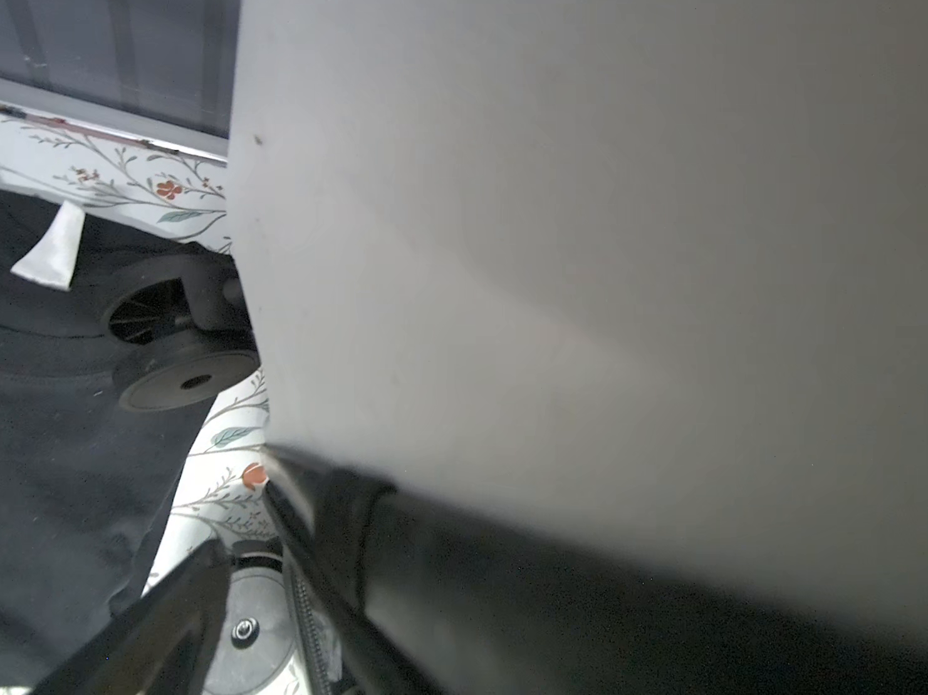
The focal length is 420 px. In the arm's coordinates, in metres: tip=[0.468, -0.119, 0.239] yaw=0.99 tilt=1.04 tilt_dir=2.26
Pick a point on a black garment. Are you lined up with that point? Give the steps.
Black garment: at (3, 482)
Going straight down, the gripper lands at: (275, 566)
Offset right in the picture ≈ -0.139 m
Offset up in the picture ≈ 0.035 m
Picture right, in the arm's axes = (cos(yaw), sin(yaw)) = (cos(0.99), sin(0.99)) = (0.549, 0.836)
Picture up, in the arm's axes = (-sin(yaw), cos(yaw)) = (-0.836, 0.549)
Move = offset right × picture right + offset up × picture up = -0.139 × (0.549, 0.836) + 0.035 × (-0.836, 0.549) = (-0.106, -0.097) m
New position = tip + move = (0.468, -0.119) + (-0.106, -0.097) = (0.362, -0.216) m
Length of the move = √((-0.106)² + (-0.097)²) = 0.144 m
Lined up (within 0.02 m)? 0.144 ≥ 0.02, so no
